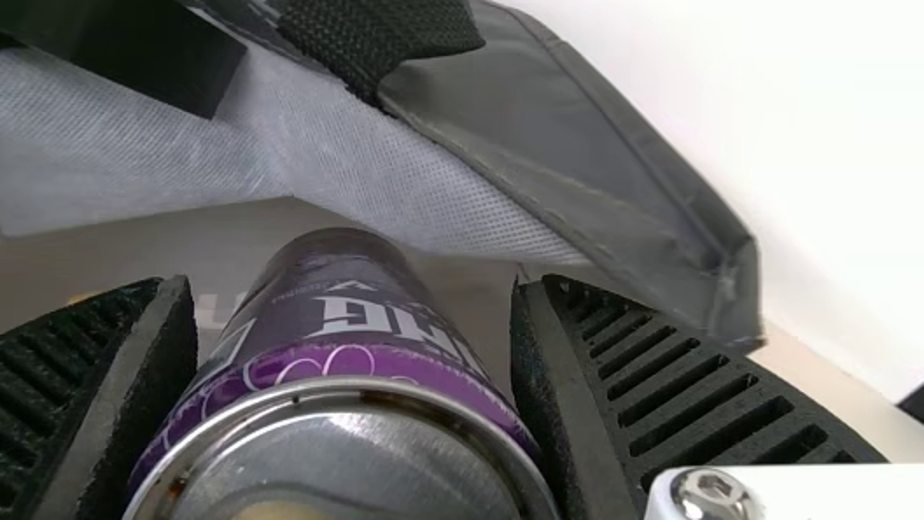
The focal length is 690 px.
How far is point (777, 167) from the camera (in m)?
0.36
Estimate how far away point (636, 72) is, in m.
0.39
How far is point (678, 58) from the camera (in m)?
0.36
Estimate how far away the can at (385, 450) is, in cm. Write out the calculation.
Physical size ≈ 4.7 cm
Edge pixels: (146, 450), (534, 450)
Size in pixels = 534 - 146 = 388 px
Depth = focal length · physical size / size in pixels = 690 · 4.7 / 388 = 8.4 cm
